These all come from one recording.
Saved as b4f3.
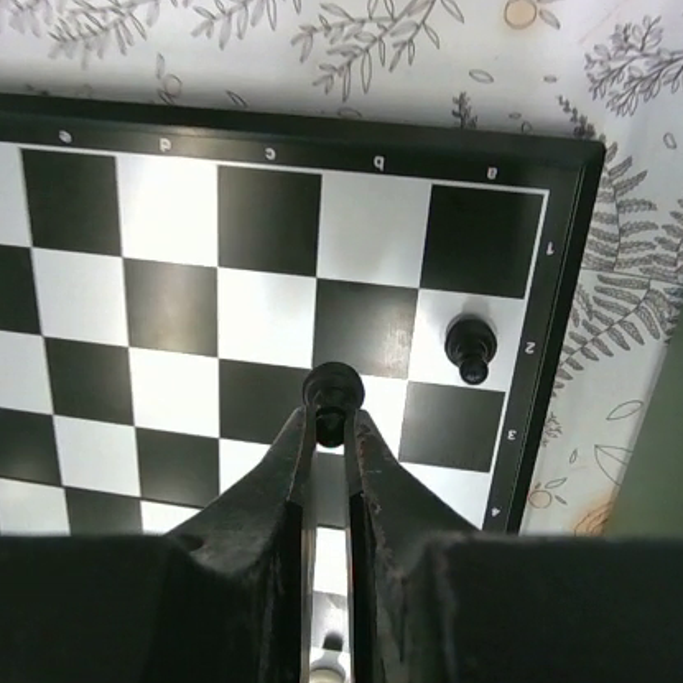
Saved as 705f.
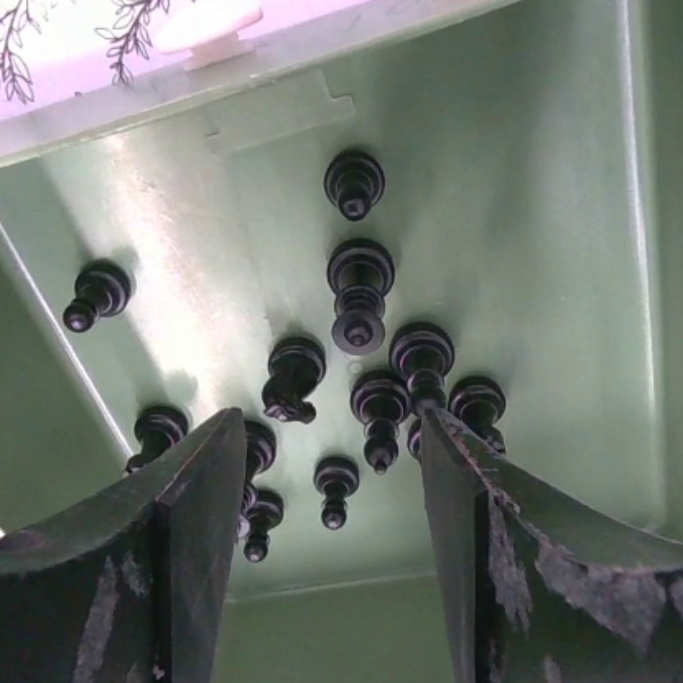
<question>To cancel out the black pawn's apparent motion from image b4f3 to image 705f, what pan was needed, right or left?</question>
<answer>Left.</answer>
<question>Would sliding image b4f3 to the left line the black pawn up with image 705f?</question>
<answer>Yes.</answer>
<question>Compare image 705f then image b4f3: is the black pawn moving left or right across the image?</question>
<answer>Right.</answer>
